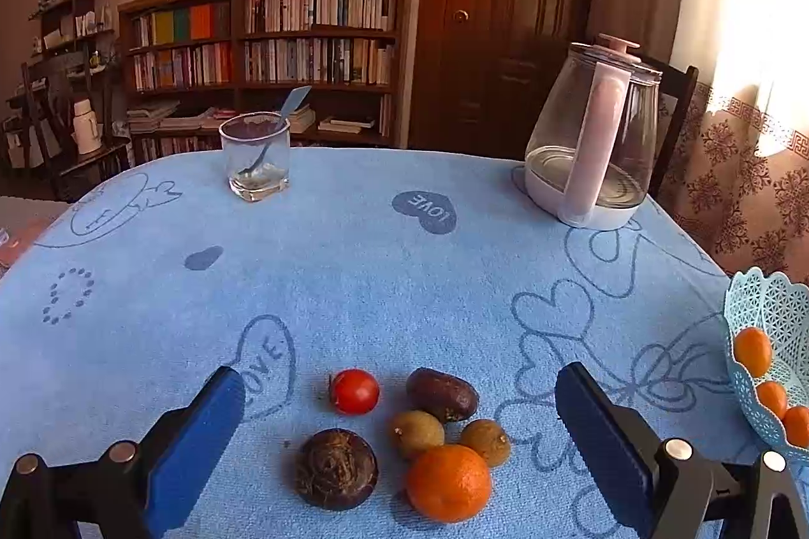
**Which object is physically narrower, the tomato near column 354, row 391 or the dark round fruit near column 337, row 469?**
the tomato

**Express, in the camera's frame, the shift needed to bring the dark oval fruit near column 442, row 394 to the location of the dark round fruit near column 337, row 469: left/right, up/down, forward/back. I need it in mm. No need to be exact.**
50 mm to the left / 27 mm down / 32 mm back

**So if the dark round fruit near column 337, row 469 were to go to where the tomato near column 354, row 391 is, what's that move in the camera's left/right, up/down and forward/back? I need it in mm. No need to be exact.**
5 mm to the right / 26 mm up / 40 mm forward

